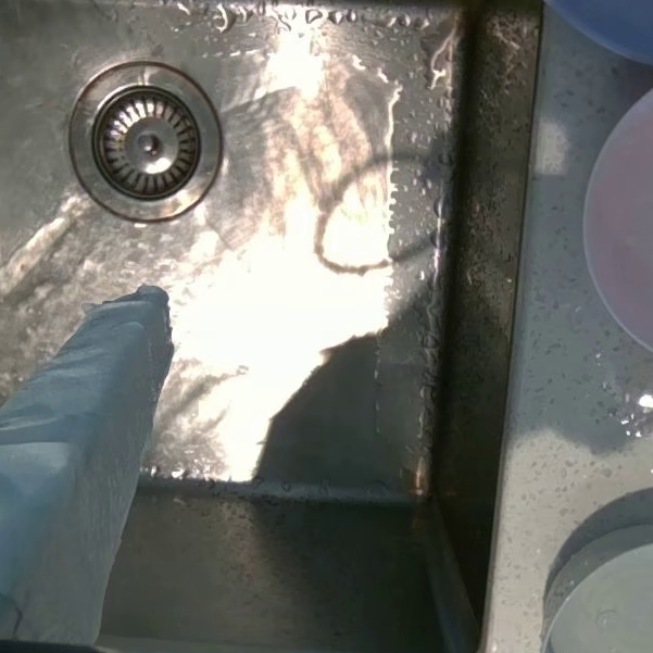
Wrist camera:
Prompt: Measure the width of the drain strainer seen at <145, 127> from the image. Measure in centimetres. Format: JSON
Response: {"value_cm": 11.5}

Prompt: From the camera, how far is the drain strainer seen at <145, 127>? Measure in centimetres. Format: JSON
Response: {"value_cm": 53.9}

